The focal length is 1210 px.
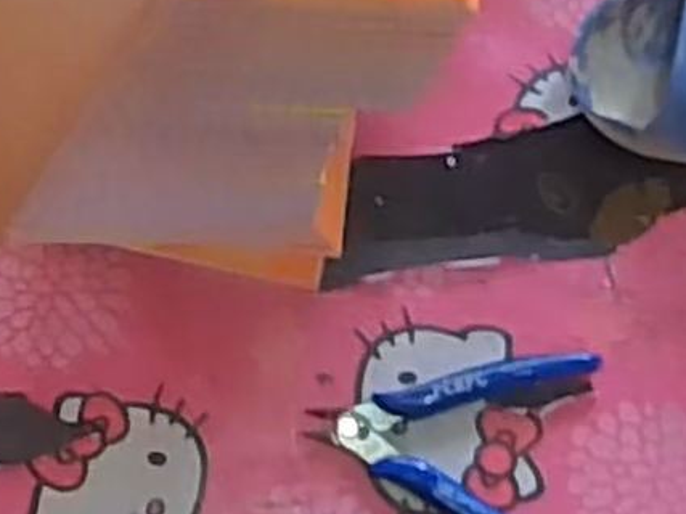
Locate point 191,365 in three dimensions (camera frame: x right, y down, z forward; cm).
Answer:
(-6.5, 4.6, 51.7)

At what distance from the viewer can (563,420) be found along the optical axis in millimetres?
521

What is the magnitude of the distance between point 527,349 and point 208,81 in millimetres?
249

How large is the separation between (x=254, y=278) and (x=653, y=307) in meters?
0.174

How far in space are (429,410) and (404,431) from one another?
0.014 meters

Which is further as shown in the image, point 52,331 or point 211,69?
point 52,331

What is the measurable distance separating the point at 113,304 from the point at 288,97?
21.7 centimetres

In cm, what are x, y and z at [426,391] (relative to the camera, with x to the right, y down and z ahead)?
(3.5, 5.6, 51.7)

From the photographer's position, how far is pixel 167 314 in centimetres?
52.4

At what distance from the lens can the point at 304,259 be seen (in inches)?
20.66

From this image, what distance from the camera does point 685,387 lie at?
0.530 m

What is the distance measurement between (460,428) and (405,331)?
0.046m

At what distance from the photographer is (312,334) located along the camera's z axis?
52.2 centimetres

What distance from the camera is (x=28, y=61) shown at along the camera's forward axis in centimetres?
18.7

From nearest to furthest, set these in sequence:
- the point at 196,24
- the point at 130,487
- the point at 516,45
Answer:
the point at 196,24
the point at 130,487
the point at 516,45

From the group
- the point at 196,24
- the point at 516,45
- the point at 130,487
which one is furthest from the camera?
the point at 516,45

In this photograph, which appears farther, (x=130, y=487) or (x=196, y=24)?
(x=130, y=487)

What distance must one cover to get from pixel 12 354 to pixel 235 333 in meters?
0.096

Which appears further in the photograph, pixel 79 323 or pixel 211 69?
pixel 79 323

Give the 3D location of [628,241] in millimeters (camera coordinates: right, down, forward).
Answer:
(126, -7, 544)

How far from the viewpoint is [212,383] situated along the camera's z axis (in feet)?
1.694

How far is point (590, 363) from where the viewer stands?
1.720 ft

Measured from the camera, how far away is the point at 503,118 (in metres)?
0.551
